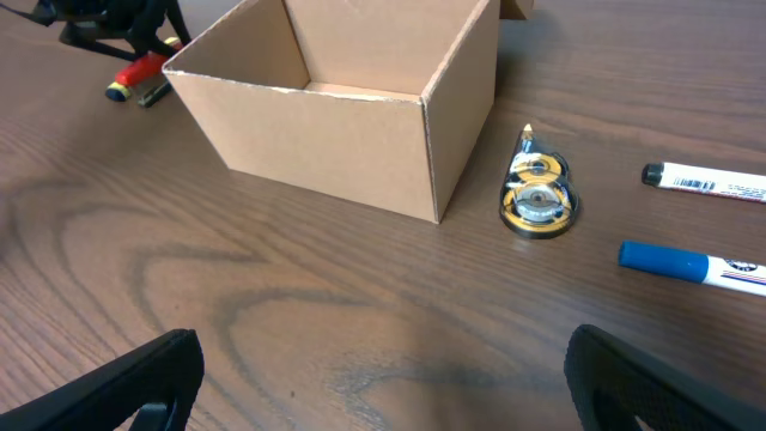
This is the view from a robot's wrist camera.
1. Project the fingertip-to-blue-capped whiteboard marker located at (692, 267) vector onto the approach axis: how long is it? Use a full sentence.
The along-axis distance from the fingertips to the blue-capped whiteboard marker located at (692, 267) works out to 100 mm.
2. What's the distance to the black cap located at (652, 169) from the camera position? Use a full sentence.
The distance between the lens and the black cap located at (652, 169) is 242 mm.
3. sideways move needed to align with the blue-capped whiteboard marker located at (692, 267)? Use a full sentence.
In the left-right direction, the blue-capped whiteboard marker located at (692, 267) is displaced from the claw by 162 mm to the right.
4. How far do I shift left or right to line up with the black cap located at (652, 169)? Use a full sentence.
Relative to the jaws, the side-to-side position of the black cap located at (652, 169) is 171 mm to the right.
